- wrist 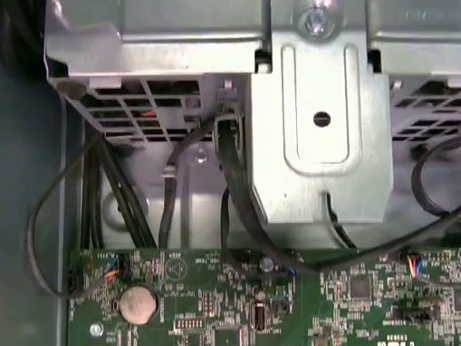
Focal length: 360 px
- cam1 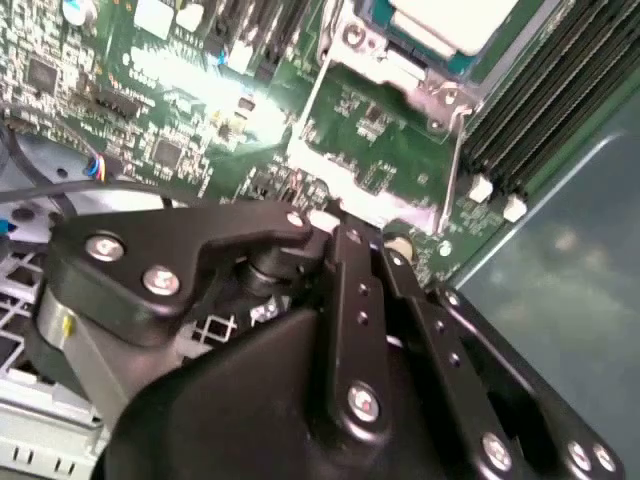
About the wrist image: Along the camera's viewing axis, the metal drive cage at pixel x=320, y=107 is 5 inches out.
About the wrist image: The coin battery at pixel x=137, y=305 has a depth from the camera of 8 inches.
